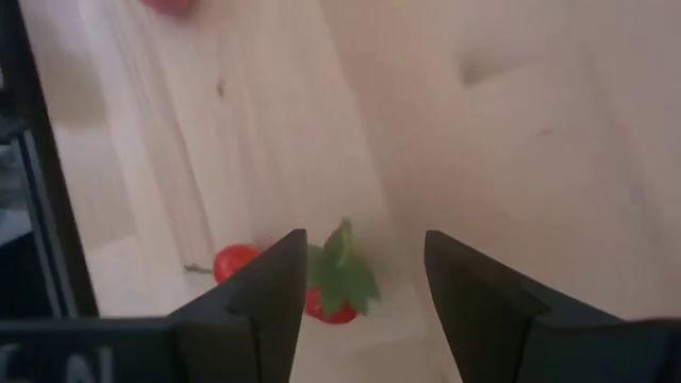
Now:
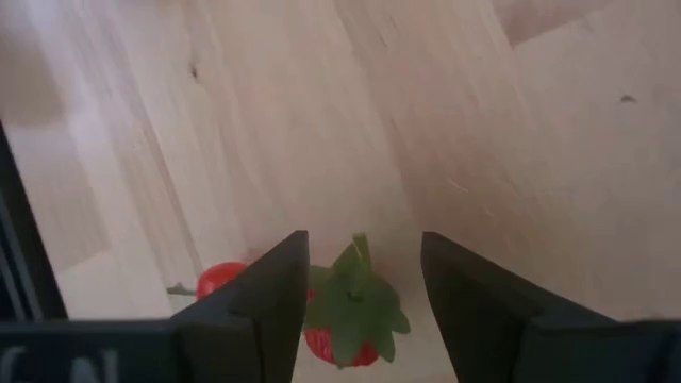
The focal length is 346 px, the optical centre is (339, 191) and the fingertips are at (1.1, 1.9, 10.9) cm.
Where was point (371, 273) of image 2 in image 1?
[353, 253]
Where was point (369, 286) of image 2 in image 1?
[350, 263]
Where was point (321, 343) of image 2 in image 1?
[313, 300]
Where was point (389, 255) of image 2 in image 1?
[371, 246]
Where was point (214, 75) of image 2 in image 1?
[236, 92]
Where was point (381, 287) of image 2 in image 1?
[359, 264]
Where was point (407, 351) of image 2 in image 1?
[380, 314]
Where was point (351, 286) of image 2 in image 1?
[337, 261]
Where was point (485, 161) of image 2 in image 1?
[443, 172]
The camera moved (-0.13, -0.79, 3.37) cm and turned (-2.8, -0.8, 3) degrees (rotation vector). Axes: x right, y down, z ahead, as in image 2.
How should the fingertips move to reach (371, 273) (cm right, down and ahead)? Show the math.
In image 1: (353, 253)
Lens distortion: small
With the camera's turn undone = (353, 253) rotated by (2.8, 0.8, -3) degrees = (360, 235)
Parallax in y = 235 - 273 = -38 px
Pixels from centre = 235 - 191 = 44 px
Depth = (focal length × move down - pixels from centre × move ahead) / parallax = (346 × (-0.79) - 44 × 3.37) / (-38) = (-273.34 - 148.28) / (-38) = -421.62 / (-38) = 11.1 cm
Right of the camera = (x - centre x) × depth / focal length = (371 - 339) × 11.1 / 346 = 1.0 cm
Down from the camera = (y - centre y) × depth / focal length = (273 - 191) × 11.1 / 346 = 2.6 cm
From the fingertips = (right, down, depth) - fingertips = (1.0, 2.6, 11.1) - (1.1, 1.9, 10.9) = (-0.1, 0.7, 0.2) cm
Between the fingers? yes
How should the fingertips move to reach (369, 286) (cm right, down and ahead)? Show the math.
In image 1: (350, 263)
Lens distortion: small
With the camera's turn undone = (350, 263) rotated by (2.8, 0.8, -3) degrees = (358, 245)
Parallax in y = 245 - 286 = -41 px
Pixels from centre = 245 - 191 = 54 px
Depth = (focal length × move down - pixels from centre × move ahead) / parallax = (346 × (-0.79) - 54 × 3.37) / (-41) = (-273.34 - 181.98) / (-41) = -455.32 / (-41) = 11.1 cm
Right of the camera = (x - centre x) × depth / focal length = (369 - 339) × 11.1 / 346 = 1.0 cm
Down from the camera = (y - centre y) × depth / focal length = (286 - 191) × 11.1 / 346 = 3.0 cm
From the fingertips = (right, down, depth) - fingertips = (1.0, 3.0, 11.1) - (1.1, 1.9, 10.9) = (-0.1, 1.1, 0.2) cm
Between the fingers? maybe
